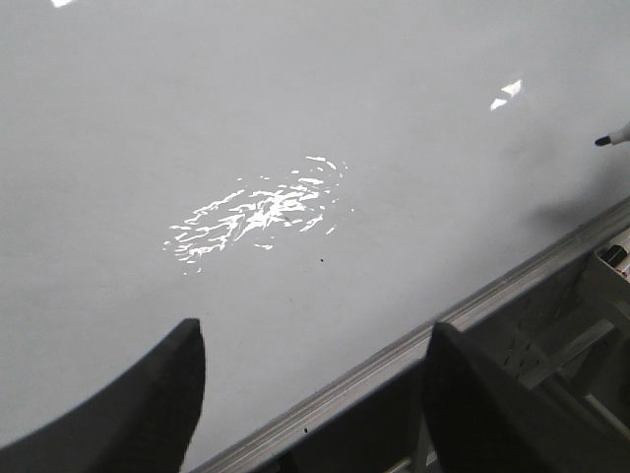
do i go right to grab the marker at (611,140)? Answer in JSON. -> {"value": true}
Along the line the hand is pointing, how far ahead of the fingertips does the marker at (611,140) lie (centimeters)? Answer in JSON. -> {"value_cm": 18.2}
